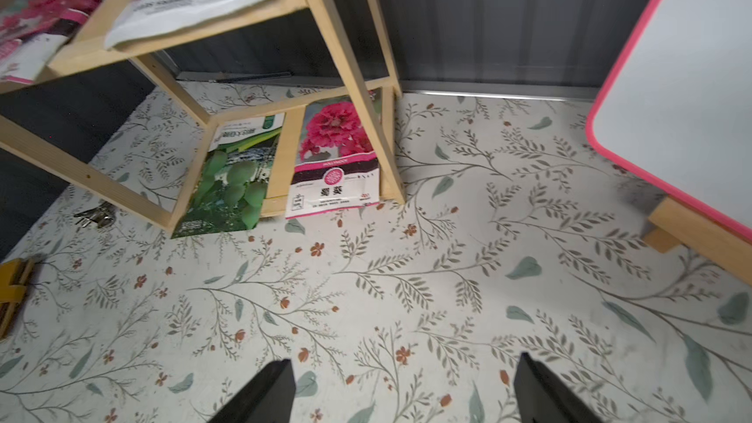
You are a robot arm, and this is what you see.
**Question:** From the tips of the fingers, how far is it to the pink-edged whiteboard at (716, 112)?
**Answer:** 24.7 centimetres

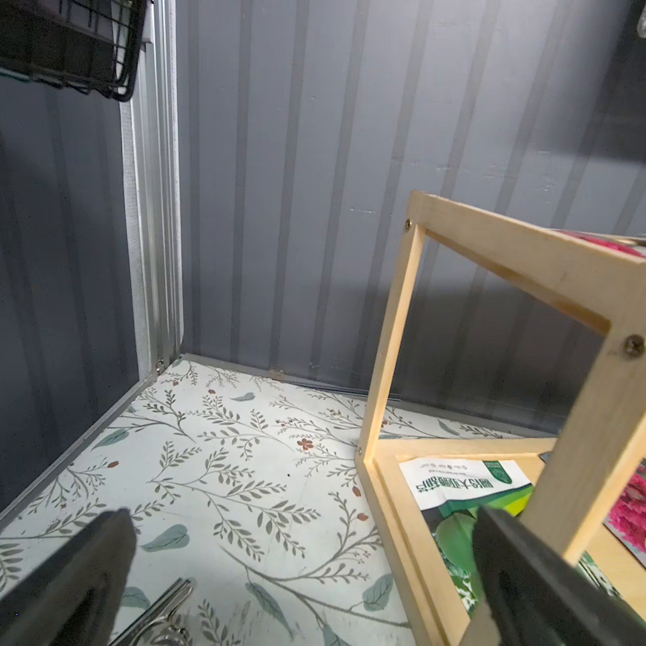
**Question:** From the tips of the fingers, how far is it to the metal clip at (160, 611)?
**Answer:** 18.6 centimetres

